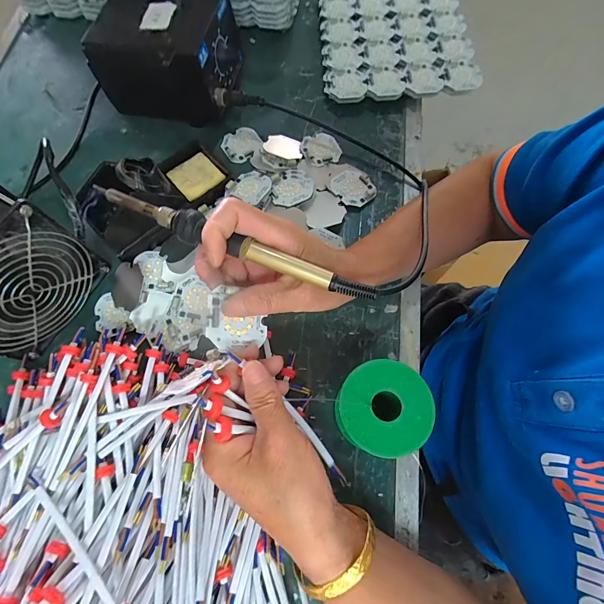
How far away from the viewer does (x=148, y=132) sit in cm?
41.6

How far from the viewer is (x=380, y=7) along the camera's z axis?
45.7 centimetres

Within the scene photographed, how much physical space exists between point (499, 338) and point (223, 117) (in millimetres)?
390

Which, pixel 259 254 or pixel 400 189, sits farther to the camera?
pixel 400 189

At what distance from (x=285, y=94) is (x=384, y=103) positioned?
0.13 metres

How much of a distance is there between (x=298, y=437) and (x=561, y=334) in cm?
19.0

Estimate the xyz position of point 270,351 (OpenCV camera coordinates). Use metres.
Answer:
(-0.030, 0.048, 0.321)

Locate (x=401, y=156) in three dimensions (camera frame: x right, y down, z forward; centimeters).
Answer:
(12.0, -17.3, 39.9)

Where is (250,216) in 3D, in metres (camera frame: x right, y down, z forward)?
(-0.034, -0.055, 0.215)

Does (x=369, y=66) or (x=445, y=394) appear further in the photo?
(x=369, y=66)

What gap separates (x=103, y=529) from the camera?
0.22 metres

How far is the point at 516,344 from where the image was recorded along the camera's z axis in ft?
0.84

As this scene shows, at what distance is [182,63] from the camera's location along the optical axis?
0.34 m

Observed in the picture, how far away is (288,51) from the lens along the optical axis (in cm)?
45.7

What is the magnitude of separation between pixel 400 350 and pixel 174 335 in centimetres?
22.2

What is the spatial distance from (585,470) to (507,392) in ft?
0.23

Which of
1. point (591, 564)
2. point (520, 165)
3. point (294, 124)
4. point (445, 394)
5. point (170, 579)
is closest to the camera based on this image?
point (591, 564)

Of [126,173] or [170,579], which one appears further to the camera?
[126,173]

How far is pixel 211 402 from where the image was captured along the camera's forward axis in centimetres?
20.4

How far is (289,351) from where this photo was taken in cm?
32.5

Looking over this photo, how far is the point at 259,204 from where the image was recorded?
0.36 m

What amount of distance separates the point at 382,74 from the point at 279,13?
16.6 cm

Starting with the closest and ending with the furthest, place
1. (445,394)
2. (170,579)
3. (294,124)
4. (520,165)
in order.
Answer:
(170,579) < (520,165) < (445,394) < (294,124)
